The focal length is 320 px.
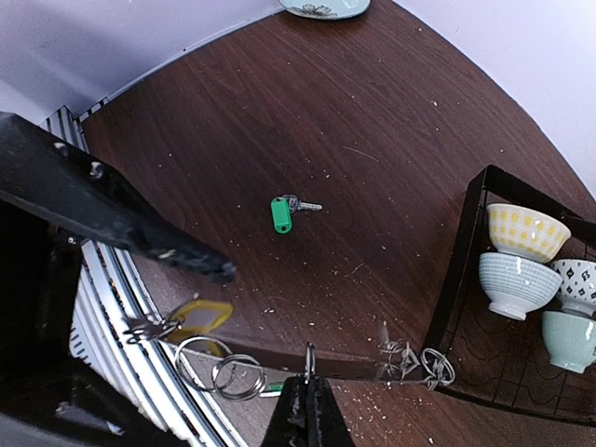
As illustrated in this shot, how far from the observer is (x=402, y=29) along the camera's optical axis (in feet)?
1.79

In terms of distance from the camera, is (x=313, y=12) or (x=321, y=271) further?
(x=313, y=12)

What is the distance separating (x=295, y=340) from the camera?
0.36m

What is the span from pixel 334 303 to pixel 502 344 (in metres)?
0.24

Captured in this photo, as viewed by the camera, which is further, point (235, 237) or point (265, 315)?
point (235, 237)

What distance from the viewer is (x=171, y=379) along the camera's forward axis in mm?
337

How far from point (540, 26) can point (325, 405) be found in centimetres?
60.9

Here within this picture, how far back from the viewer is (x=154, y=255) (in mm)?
73

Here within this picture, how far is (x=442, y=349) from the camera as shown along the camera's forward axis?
1.115ft

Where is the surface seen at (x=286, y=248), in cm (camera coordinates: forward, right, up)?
(39.5, -2.0, -3.4)

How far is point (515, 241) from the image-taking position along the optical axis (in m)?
0.30

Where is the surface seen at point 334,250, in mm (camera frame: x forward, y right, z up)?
(394, 41, -37)

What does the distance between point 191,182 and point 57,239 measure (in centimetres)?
33.6

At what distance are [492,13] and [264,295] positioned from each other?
24.08 inches

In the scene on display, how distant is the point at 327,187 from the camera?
1.385 ft

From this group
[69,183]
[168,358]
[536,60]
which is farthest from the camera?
[536,60]

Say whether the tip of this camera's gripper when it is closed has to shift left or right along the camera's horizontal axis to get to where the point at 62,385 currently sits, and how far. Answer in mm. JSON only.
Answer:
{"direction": "left", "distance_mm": 95}

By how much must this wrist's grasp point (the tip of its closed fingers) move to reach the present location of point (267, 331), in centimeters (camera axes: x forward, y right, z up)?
(26.9, -4.3, -7.6)

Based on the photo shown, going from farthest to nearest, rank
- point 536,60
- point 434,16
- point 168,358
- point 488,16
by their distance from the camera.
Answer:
point 434,16, point 488,16, point 536,60, point 168,358

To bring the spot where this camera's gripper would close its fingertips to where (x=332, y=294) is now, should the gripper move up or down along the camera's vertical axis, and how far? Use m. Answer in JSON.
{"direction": "down", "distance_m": 0.034}

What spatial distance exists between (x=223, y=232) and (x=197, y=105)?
0.22m

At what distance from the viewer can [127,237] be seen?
0.227 feet

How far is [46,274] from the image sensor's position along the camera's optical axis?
0.10 m

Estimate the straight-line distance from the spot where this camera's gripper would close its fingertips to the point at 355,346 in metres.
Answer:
0.29

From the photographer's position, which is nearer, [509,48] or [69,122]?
[509,48]

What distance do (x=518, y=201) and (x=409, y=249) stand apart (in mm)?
183

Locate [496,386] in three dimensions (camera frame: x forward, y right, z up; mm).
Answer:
(318, 252, -214)
